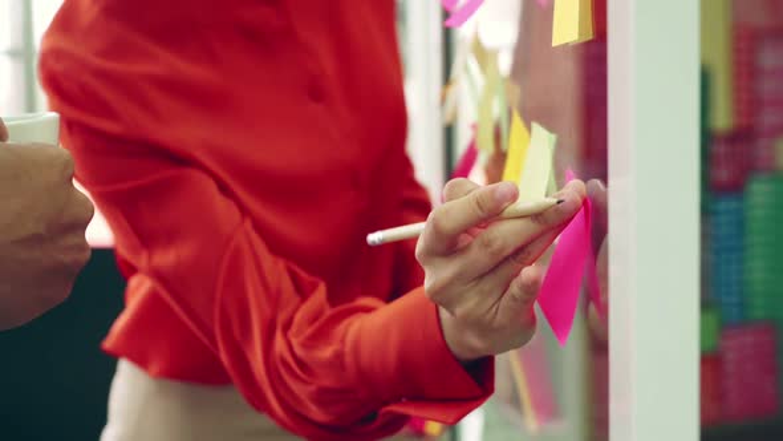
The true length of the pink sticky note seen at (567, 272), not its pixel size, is 11.3 centimetres.
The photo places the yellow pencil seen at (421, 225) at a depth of 98.4 centimetres.
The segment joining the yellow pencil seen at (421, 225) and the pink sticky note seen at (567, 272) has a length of 11.0 centimetres.
